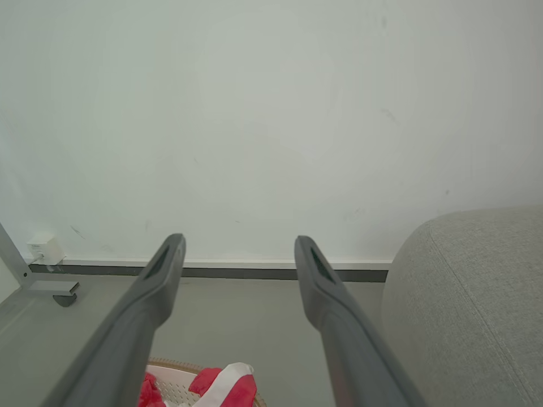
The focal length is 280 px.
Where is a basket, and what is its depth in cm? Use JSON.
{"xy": [174, 373], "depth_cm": 46.6}
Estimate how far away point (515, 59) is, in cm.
44.5
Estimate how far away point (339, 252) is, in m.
0.728
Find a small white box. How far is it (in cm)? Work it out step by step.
Pixel: (43, 246)
Endpoints: (37, 235), (53, 264)
Apparent size = sqrt((53 - 37)^2 + (264 - 235)^2) = 33 px
True size: about 11.2 cm
Depth = focal length * true size / apparent size = 280 * 11.2 / 33 = 95.0 cm
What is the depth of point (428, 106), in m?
0.514
